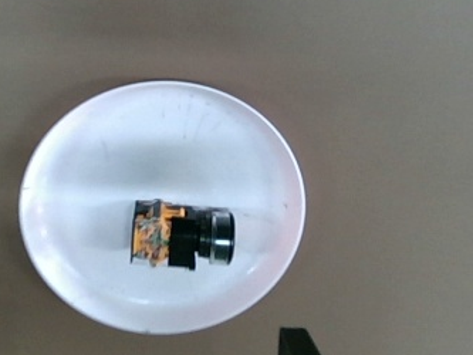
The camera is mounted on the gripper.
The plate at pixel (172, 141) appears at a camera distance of 36.0cm.
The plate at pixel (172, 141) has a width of 18.6cm.
